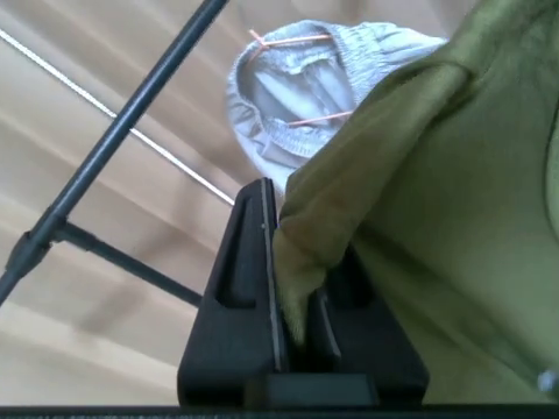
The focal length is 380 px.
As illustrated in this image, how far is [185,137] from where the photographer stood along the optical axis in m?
0.64

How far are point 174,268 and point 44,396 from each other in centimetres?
35.4

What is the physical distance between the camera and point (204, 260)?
2.500ft

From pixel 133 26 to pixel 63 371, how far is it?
0.64 meters

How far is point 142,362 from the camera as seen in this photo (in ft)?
2.56

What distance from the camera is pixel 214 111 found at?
65.7cm

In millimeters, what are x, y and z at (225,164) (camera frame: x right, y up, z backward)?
(-100, 82, -689)

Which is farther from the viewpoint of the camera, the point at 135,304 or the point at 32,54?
the point at 135,304

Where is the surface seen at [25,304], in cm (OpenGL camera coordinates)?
(-44.2, -16.5, -62.4)

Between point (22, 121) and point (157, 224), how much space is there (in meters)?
0.27

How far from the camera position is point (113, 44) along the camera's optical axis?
557 millimetres

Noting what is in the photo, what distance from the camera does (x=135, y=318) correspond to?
734 mm

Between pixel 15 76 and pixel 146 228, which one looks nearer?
pixel 15 76

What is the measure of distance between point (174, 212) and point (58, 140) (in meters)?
0.22

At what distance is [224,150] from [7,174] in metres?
0.35

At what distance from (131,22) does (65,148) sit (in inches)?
8.54

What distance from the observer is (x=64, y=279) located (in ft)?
2.09

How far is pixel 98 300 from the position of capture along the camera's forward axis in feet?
2.24

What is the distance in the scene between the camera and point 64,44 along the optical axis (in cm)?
52.8

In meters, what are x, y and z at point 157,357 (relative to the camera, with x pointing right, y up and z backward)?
(-0.262, -0.320, -0.798)
